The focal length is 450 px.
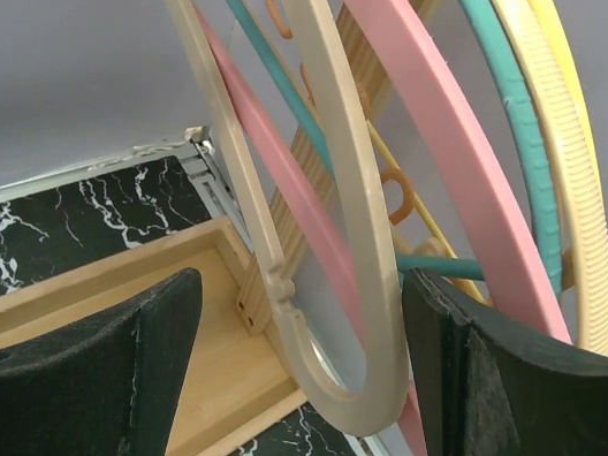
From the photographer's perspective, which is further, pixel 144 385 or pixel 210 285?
pixel 210 285

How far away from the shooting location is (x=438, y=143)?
0.394ft

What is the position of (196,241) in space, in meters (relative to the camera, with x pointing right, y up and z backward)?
(-0.127, -0.016, -0.543)

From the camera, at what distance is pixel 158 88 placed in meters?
0.578

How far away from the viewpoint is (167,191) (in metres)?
0.616

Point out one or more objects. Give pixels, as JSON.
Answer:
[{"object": "hanger", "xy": [347, 185]}, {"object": "pastel hangers", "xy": [442, 139]}]

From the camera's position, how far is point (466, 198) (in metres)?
0.118

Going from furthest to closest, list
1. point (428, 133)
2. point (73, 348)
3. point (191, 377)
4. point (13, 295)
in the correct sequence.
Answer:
point (191, 377), point (13, 295), point (428, 133), point (73, 348)

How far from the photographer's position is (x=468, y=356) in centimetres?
9.2

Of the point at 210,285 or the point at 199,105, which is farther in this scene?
the point at 199,105

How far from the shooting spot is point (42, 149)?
1.823 ft

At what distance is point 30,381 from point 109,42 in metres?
0.504

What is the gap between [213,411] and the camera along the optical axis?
1.592 feet

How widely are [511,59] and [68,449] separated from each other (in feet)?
0.431

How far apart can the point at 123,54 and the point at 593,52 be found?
1.523 feet

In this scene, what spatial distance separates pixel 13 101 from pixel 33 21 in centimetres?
9.8

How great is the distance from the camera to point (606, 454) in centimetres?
5.3

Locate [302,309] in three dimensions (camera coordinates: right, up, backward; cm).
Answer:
(-0.2, -10.8, -60.5)
